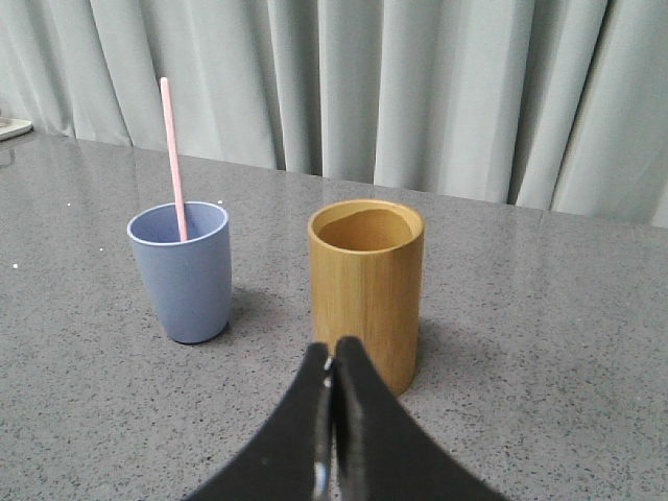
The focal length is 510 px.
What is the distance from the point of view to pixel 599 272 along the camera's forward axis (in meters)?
0.529

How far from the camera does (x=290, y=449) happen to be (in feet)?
0.237

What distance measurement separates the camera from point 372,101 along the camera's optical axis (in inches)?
29.16

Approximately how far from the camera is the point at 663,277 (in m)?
0.519

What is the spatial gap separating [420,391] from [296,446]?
33.2 cm

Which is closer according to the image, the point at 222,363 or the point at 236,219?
the point at 222,363

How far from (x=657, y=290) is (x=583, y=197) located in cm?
17.2

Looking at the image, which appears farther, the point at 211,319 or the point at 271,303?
the point at 271,303

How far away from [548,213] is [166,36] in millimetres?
624

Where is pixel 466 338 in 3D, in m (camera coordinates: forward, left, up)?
(0.440, -0.115, -0.086)

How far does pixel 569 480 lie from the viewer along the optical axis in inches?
12.56

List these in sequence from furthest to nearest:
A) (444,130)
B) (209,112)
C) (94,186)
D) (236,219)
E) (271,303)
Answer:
(209,112), (94,186), (444,130), (236,219), (271,303)

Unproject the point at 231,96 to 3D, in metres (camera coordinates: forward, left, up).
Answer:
(0.782, 0.151, 0.215)

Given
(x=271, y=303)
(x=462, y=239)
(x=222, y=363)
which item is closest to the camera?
(x=222, y=363)

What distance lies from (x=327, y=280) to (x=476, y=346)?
171 millimetres

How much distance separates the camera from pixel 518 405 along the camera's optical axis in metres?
0.373

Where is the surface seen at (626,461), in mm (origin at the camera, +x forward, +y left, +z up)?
(330, -189, -143)

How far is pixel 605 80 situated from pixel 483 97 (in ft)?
0.433

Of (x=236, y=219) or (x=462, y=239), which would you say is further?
(x=236, y=219)

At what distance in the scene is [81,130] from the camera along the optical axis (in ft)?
3.162

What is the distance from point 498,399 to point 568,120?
0.379 metres

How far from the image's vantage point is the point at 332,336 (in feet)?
1.153

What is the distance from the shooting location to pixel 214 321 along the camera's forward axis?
1.423ft
